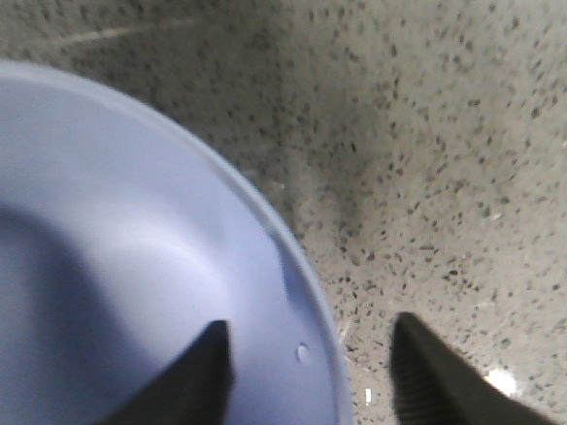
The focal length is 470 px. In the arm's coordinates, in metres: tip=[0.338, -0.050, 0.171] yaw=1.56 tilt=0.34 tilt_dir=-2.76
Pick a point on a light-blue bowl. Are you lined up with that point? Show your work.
Light-blue bowl: at (127, 291)
Going straight down, the gripper lands at: (317, 351)
Offset right in the picture ≈ -0.070 m
Offset up in the picture ≈ 0.007 m
Picture right, in the arm's axes = (cos(yaw), sin(yaw)) = (cos(1.56), sin(1.56)) = (0.011, 1.000)
Picture up, in the arm's axes = (-sin(yaw), cos(yaw)) = (-1.000, 0.011)
Move = offset right * picture right + offset up * picture up = -0.070 * (0.011, 1.000) + 0.007 * (-1.000, 0.011) = (-0.008, -0.070) m
New position = tip + move = (0.338, -0.050) + (-0.008, -0.070) = (0.330, -0.120) m
Distance to move = sqrt((-0.008)^2 + (-0.070)^2) = 0.070 m
Lined up (within 0.02 m)? 0.070 >= 0.02, so no
